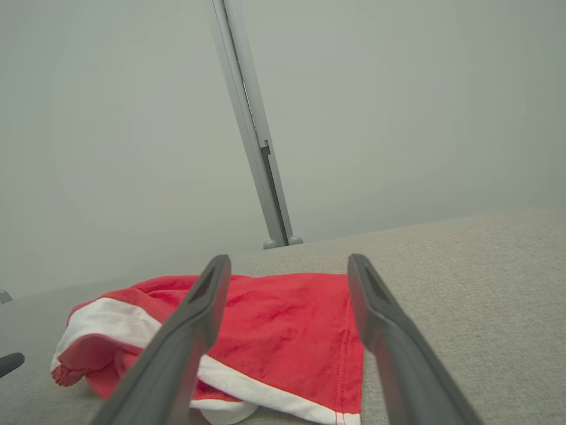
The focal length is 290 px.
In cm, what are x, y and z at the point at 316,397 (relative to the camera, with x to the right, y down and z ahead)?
(2.2, 12.2, 18.2)

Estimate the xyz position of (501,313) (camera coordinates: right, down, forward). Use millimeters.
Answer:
(180, 83, 229)

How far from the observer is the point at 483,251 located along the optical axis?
12.65 inches

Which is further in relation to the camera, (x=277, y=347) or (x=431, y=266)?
(x=431, y=266)

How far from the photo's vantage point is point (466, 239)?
1.173ft

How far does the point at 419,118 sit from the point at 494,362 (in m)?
0.581

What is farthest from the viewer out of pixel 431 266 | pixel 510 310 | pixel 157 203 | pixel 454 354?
pixel 157 203

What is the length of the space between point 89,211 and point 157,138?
0.989 feet

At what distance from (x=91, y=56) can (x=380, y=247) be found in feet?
2.453

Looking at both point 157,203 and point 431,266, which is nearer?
point 431,266

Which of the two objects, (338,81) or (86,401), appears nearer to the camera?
(86,401)

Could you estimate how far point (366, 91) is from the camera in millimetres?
651

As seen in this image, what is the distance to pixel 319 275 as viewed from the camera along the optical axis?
0.302 metres

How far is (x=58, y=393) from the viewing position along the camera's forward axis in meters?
0.253

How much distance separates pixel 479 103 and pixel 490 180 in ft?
0.590

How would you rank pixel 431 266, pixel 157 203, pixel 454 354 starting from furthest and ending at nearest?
pixel 157 203 → pixel 431 266 → pixel 454 354

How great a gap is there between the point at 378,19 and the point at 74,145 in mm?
763

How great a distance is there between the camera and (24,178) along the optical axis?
0.788m

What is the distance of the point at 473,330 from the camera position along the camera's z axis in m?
0.219

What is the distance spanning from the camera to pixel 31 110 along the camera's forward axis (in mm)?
723

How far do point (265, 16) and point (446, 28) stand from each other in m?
0.364

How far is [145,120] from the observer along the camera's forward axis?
0.714 m

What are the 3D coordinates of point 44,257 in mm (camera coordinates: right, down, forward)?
(-734, 137, 877)
